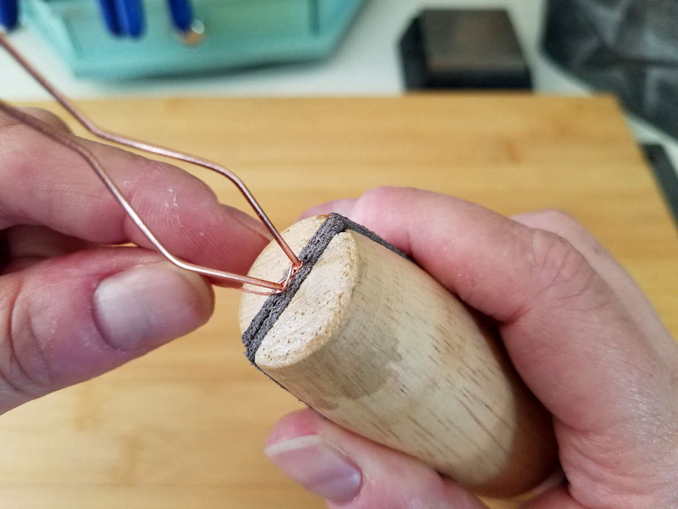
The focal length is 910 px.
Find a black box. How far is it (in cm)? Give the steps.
Position in the image: (462, 51)
Opposite edges: (400, 46), (523, 57)
Size in the image = √((523 - 400)² + (57 - 46)²) = 123 px
Actual size ≈ 5.0 cm
Distance from the camera = focal length × actual size / size in the image = 910 × 5.0 / 123 = 37.0 cm
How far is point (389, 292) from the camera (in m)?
0.190
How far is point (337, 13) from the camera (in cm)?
38.5
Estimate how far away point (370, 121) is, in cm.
34.0
